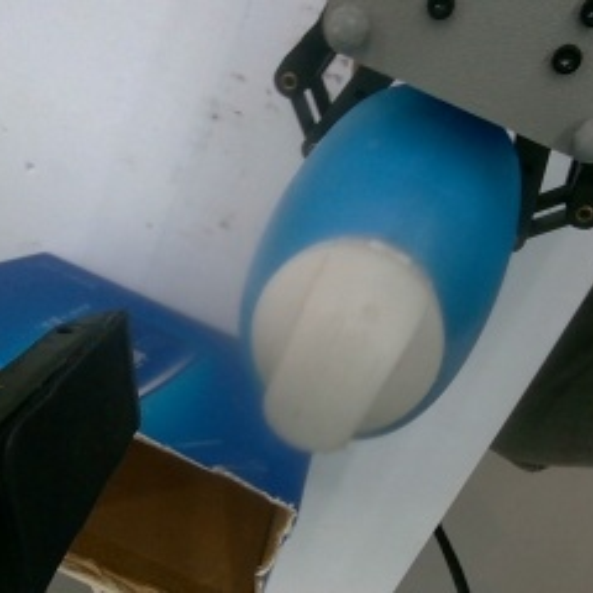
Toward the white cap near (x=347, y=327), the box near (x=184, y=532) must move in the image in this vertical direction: up.
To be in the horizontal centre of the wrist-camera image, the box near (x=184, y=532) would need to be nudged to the right.
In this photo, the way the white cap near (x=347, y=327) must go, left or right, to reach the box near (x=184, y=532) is left.
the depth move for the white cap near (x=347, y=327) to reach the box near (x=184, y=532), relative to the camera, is farther
